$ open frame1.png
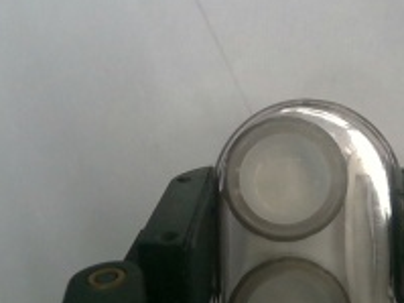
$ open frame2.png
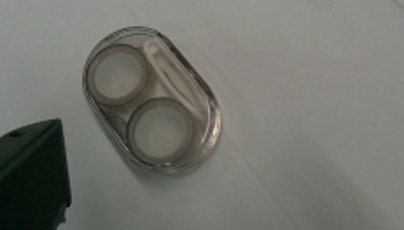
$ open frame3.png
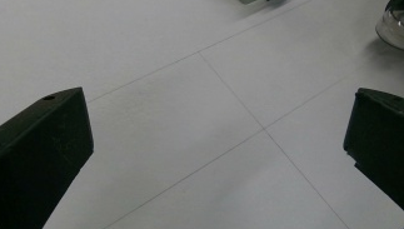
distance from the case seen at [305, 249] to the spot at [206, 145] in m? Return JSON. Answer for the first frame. {"answer_m": 0.067}
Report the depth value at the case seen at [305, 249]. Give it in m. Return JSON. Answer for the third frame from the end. {"answer_m": 0.077}
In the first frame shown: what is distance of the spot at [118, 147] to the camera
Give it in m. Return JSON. {"answer_m": 0.144}
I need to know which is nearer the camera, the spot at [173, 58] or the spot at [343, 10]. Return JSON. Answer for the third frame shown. {"answer": "spot at [173, 58]"}
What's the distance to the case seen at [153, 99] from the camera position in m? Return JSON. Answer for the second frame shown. {"answer_m": 0.146}
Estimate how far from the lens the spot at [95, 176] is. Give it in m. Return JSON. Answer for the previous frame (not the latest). {"answer_m": 0.161}
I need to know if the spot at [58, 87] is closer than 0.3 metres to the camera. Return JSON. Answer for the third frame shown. {"answer": true}
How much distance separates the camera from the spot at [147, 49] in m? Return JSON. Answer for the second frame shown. {"answer_m": 0.153}
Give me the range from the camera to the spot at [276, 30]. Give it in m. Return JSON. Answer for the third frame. {"answer_m": 0.266}
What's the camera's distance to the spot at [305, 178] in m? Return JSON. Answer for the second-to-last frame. {"answer_m": 0.145}
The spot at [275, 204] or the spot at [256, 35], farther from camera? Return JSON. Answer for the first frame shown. {"answer": "spot at [256, 35]"}
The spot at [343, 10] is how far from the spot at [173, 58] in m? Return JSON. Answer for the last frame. {"answer_m": 0.191}
